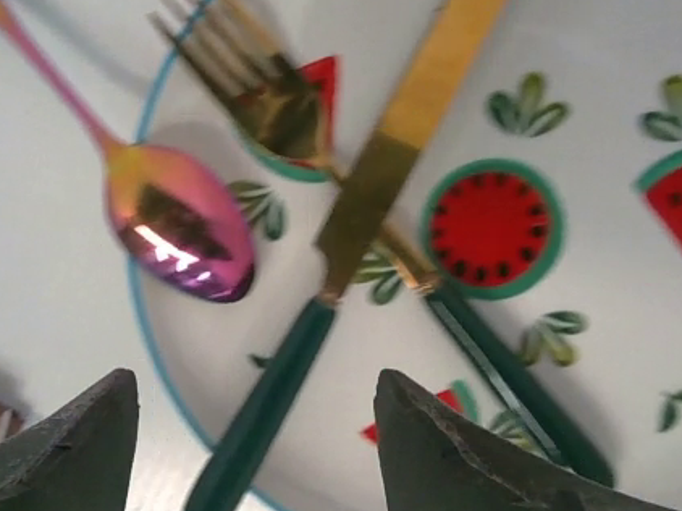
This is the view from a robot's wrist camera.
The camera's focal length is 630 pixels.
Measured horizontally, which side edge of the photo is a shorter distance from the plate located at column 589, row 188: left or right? Right.
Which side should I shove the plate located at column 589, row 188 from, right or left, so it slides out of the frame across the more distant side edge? Right.
